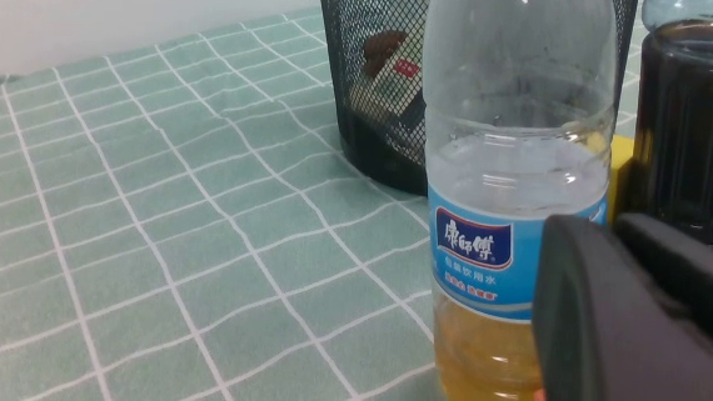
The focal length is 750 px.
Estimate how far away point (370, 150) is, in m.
0.477
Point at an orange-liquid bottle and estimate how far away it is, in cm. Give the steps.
Position in the image: (520, 176)
Opposite edges: (425, 112), (614, 112)
Span in the image = 614 − 425 = 189 px
Actual span ≈ 6.1 cm
Depth = focal length × actual span / span in the image = 750 × 6.1 / 189 = 24.2 cm
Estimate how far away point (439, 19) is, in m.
0.246
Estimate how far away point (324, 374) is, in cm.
33.8
